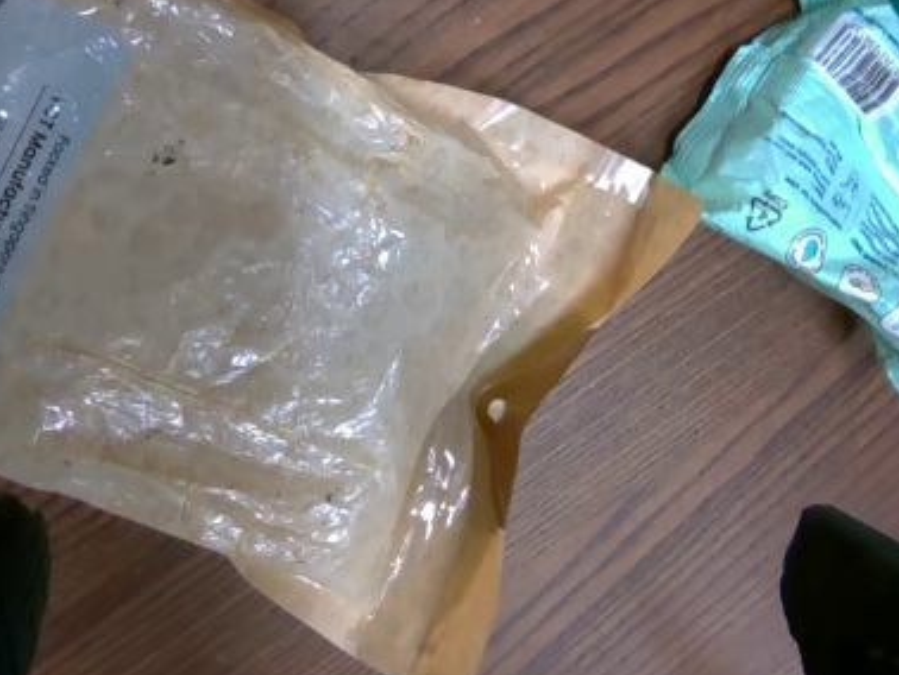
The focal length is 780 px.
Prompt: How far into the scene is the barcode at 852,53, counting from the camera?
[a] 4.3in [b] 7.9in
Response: b

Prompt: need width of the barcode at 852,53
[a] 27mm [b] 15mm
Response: b

